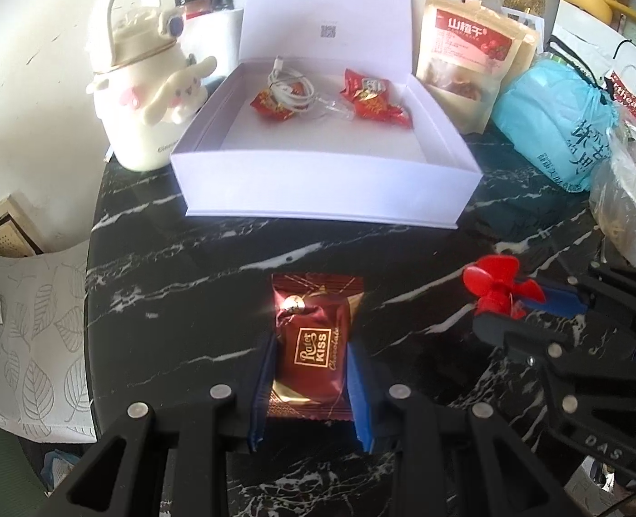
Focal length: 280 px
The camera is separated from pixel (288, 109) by 10.9 inches.
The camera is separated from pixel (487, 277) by 5.2 inches.
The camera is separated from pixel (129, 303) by 6.3 inches.
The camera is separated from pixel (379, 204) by 7.7 inches.
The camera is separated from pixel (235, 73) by 10.3 inches.
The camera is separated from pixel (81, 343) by 14.9 inches.
